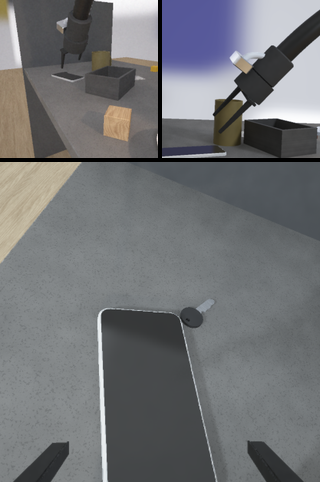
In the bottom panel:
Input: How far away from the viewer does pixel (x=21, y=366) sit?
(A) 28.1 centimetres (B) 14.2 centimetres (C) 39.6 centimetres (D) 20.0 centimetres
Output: D
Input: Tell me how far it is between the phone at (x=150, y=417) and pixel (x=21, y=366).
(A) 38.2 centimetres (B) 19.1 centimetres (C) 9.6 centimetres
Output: C
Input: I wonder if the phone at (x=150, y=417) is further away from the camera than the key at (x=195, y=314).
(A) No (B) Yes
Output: A
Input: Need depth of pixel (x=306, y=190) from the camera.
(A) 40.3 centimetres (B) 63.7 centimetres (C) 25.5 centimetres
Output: A
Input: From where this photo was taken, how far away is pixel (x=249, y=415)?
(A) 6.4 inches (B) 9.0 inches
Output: B
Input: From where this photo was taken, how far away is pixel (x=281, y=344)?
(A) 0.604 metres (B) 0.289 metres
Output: B
